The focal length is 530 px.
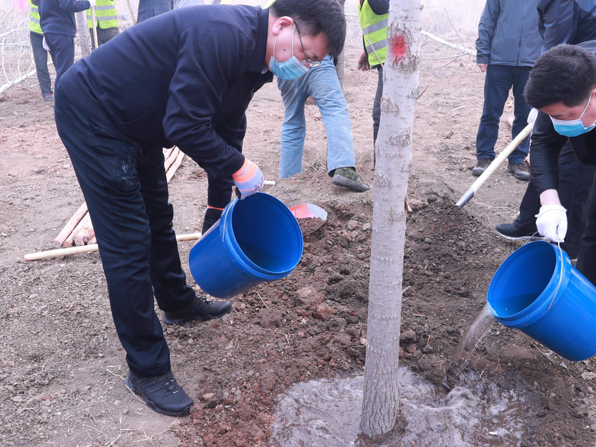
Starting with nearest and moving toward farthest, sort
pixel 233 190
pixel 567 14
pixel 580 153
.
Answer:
1. pixel 580 153
2. pixel 567 14
3. pixel 233 190

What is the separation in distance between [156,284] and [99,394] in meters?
0.57

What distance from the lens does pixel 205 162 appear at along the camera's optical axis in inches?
79.2

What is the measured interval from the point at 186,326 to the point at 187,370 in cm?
37

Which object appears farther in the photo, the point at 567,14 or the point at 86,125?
the point at 567,14

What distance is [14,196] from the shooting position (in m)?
4.86

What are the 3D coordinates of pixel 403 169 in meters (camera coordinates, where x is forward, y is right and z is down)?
(1.71, 0.34, -0.18)

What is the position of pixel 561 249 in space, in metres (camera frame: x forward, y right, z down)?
(2.54, 1.28, 0.13)

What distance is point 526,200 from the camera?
11.9ft

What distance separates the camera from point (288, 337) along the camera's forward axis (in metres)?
2.77

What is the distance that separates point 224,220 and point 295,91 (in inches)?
96.0

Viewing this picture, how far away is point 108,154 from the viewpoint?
203 cm

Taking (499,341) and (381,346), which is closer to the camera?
(381,346)

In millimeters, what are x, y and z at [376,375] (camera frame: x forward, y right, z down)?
(1991, 298, 576)

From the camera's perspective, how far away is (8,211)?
14.8ft

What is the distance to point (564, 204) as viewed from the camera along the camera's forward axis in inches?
126

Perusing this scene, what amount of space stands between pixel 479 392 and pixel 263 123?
5427mm

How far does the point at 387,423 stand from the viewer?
2120mm

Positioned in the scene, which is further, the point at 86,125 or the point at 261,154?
the point at 261,154

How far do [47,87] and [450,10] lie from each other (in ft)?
45.8

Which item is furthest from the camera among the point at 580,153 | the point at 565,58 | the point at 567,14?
the point at 567,14

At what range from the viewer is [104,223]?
208cm

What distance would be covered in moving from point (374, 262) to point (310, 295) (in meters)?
1.30
